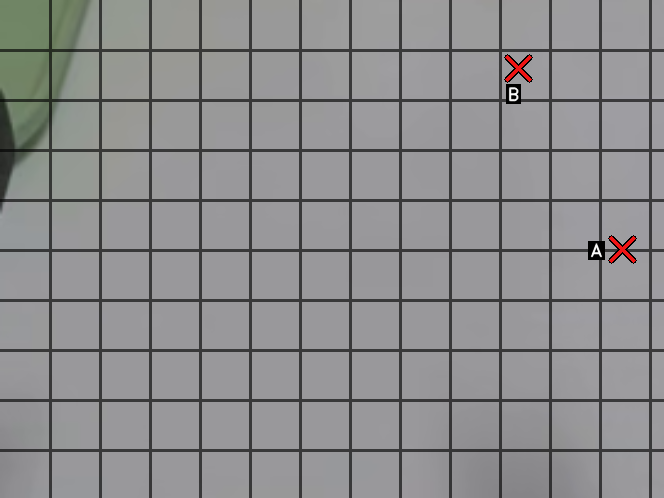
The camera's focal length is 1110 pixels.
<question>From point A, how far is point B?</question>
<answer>69mm</answer>
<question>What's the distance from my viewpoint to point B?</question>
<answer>302mm</answer>
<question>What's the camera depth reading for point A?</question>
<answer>257mm</answer>
